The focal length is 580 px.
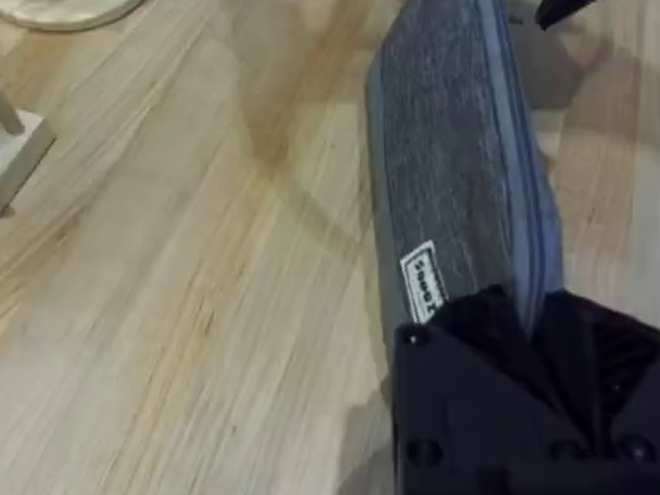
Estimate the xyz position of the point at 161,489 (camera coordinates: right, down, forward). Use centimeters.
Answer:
(-6.7, 9.7, 23.7)

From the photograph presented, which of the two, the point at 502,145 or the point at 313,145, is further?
the point at 313,145

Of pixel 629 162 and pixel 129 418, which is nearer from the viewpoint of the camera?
pixel 129 418

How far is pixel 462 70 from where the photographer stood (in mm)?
237

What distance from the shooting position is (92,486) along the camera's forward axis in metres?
0.238

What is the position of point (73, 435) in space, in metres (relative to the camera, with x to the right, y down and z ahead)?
(-0.105, 0.078, 0.247)

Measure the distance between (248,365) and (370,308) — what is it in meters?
0.063

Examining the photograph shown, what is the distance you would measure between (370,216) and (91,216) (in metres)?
0.139

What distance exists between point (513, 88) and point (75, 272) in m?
0.214

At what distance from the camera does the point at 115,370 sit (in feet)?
0.857

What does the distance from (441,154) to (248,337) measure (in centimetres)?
12.0

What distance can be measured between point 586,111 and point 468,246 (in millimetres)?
183

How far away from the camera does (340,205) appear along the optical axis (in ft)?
1.004

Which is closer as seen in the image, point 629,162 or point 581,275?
point 581,275

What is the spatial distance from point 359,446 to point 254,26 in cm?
26.2

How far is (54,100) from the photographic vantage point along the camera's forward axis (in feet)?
1.100

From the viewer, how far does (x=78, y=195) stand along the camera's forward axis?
1.000 feet

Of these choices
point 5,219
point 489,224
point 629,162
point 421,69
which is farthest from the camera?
point 629,162

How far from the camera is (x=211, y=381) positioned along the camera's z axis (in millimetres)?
259

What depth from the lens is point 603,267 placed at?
0.292m

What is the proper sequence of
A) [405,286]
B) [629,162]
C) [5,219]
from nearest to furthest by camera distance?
[405,286], [5,219], [629,162]

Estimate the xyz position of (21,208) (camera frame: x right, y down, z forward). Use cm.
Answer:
(-15.1, -1.9, 30.1)

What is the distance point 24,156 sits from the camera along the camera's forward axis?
0.302 meters
